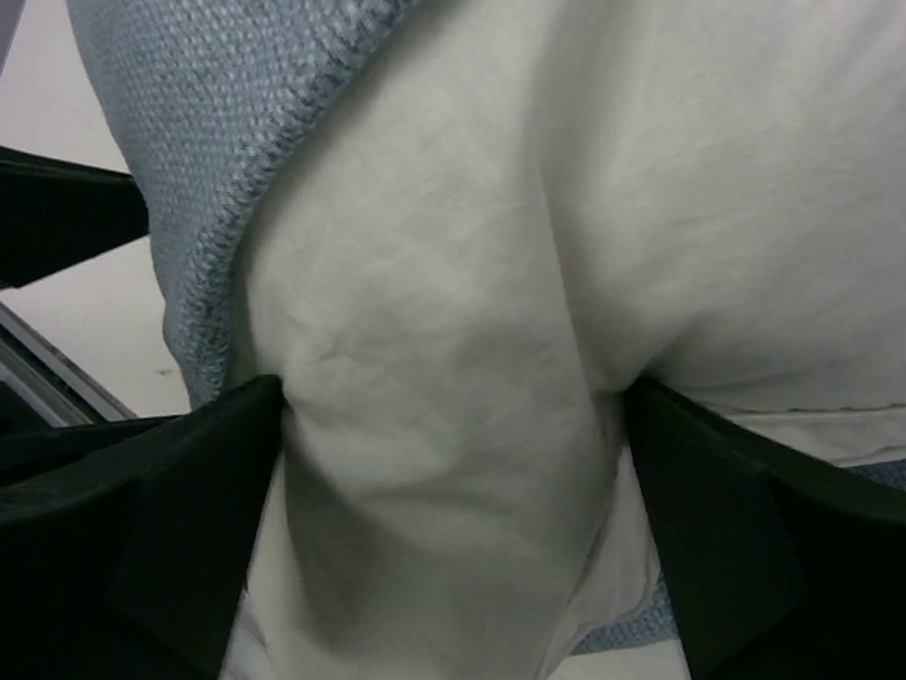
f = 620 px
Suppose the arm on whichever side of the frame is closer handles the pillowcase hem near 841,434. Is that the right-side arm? yes
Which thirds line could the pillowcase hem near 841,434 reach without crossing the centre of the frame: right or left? right
